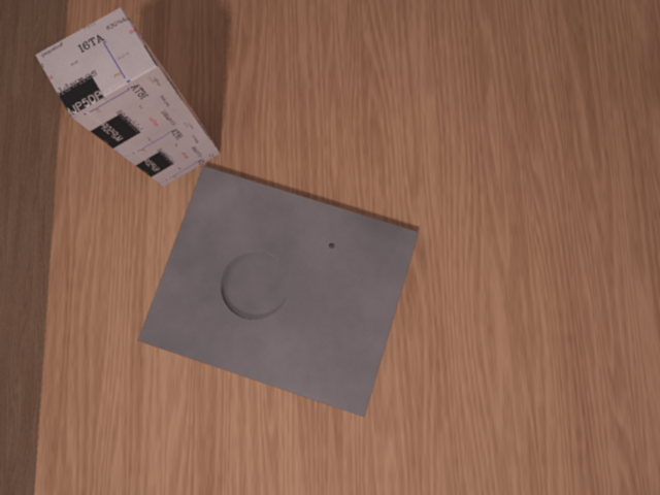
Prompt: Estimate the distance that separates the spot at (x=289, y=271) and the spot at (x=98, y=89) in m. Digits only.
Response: 0.17

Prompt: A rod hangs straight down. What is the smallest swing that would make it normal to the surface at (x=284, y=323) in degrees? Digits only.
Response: 0

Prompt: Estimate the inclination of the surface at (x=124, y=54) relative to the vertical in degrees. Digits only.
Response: 90

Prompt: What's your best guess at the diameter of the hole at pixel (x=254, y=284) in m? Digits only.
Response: 0.05

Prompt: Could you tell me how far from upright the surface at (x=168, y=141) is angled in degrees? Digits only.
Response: 0

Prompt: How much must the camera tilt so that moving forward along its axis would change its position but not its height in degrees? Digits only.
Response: 81

